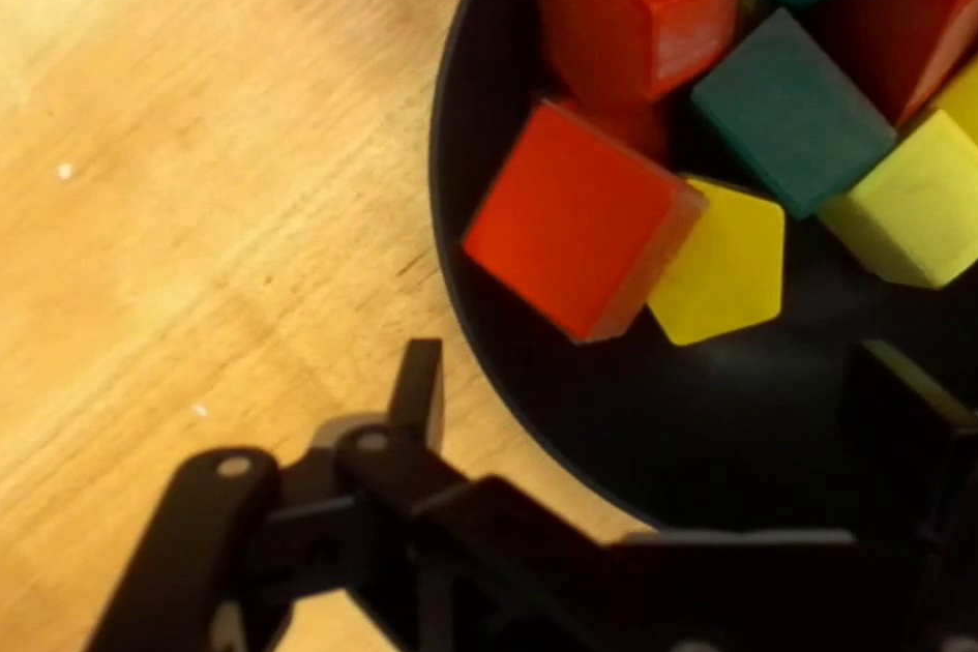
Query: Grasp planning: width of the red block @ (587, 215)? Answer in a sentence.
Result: In reality, the red block @ (587, 215) is 0.041 meters wide.
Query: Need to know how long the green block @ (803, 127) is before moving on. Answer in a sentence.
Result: The span of the green block @ (803, 127) along its longest direction is 0.040 meters.
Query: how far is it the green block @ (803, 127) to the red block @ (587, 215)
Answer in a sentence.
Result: Taking depth into account, the green block @ (803, 127) and the red block @ (587, 215) are 0.056 meters apart.
